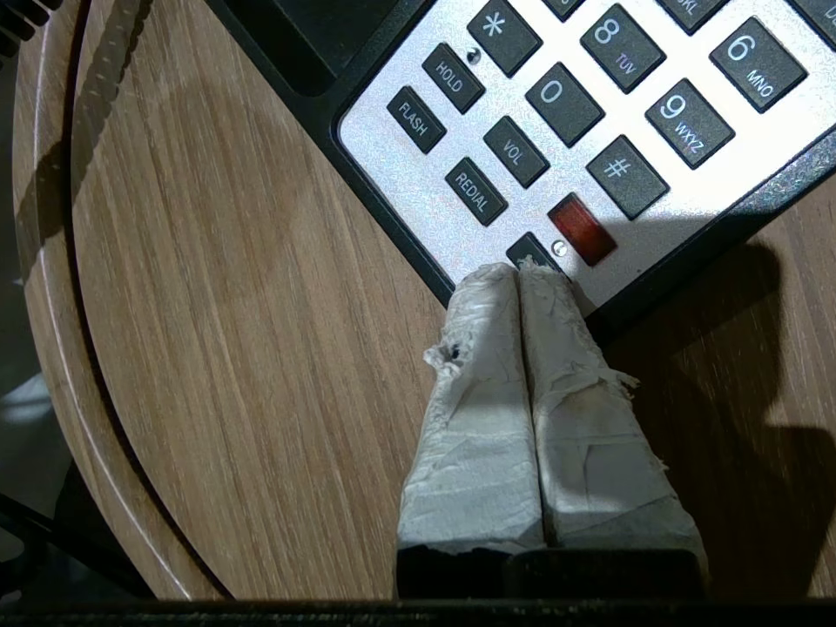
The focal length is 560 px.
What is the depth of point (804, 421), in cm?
14.4
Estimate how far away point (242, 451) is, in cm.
19.2
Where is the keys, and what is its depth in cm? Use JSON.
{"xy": [569, 96], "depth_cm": 11.5}
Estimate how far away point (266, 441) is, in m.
0.189
